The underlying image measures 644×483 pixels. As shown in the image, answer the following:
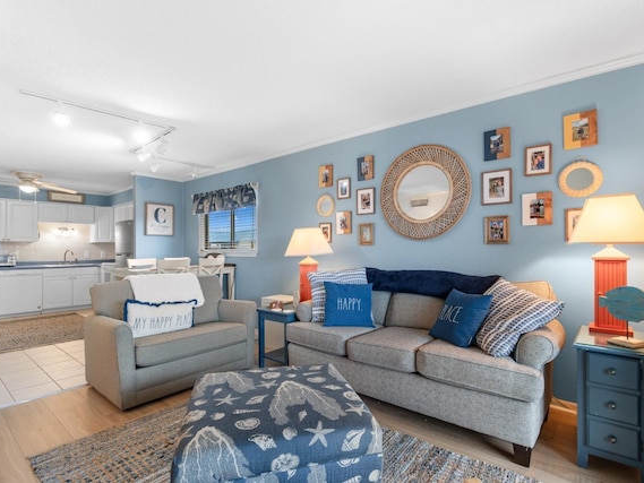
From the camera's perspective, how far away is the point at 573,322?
8.07 ft

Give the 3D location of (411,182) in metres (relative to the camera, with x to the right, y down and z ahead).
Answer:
(0.86, -0.57, 3.28)

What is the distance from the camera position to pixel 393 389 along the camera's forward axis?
230 cm

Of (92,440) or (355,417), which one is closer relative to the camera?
(355,417)

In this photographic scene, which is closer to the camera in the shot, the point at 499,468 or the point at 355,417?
the point at 355,417

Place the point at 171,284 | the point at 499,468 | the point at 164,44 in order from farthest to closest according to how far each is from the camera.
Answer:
the point at 171,284 → the point at 164,44 → the point at 499,468

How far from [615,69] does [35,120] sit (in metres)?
4.84

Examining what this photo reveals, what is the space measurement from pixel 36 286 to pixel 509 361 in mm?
7312

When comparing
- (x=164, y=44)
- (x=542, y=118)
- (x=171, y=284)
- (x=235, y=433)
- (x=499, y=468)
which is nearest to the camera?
(x=235, y=433)

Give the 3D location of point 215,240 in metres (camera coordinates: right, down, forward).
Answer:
(-1.70, -0.02, 5.52)

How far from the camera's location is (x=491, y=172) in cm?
282

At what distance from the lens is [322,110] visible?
316cm

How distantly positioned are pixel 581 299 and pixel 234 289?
4146 mm

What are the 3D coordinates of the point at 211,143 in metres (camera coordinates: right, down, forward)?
(-1.32, -1.18, 4.11)

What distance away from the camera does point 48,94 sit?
9.04 ft

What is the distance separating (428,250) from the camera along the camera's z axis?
10.4 ft

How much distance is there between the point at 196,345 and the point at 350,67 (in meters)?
2.45

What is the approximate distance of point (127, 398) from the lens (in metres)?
2.46

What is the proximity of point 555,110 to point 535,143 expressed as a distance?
0.26m

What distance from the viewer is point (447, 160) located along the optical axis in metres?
3.05

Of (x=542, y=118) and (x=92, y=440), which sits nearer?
(x=92, y=440)

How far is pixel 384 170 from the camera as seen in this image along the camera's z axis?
11.4ft

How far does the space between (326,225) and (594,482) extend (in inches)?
116
